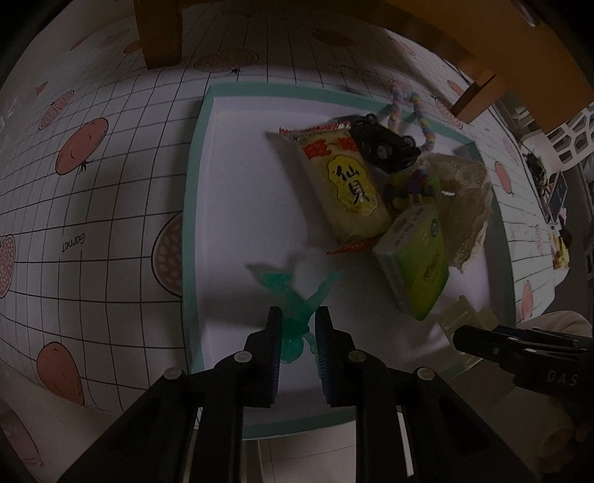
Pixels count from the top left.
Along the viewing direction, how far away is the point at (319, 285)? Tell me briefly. Looks like 14.3 cm.
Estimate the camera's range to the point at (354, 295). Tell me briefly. Around 14.7 cm.
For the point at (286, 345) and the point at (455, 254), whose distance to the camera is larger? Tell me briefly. The point at (455, 254) is farther.
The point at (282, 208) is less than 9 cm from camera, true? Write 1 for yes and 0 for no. 0
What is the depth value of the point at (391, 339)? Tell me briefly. 14.7 cm from the camera.
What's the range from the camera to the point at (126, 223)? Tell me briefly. 12.5 cm, roughly.
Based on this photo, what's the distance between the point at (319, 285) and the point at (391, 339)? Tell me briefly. Best guess: 6.8 cm.
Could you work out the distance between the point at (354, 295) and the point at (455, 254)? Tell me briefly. 8.7 cm
